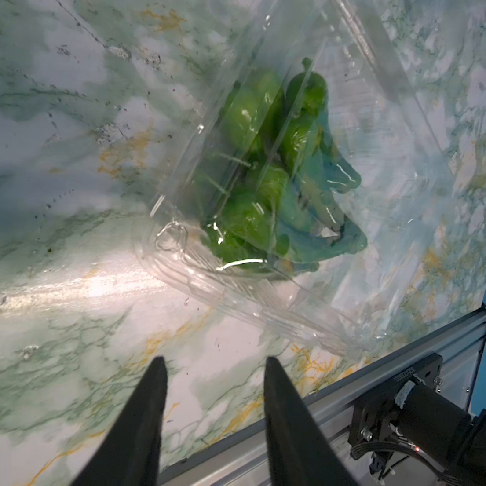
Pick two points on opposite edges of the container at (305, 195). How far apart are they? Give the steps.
Actual size ≈ 24.0 cm
Edge pixels: (244, 318), (384, 31)
Size in pixels = √((384 − 244)² + (318 − 31)²) = 319 px
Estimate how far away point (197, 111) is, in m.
0.164
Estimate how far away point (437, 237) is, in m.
0.367
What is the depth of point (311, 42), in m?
0.199
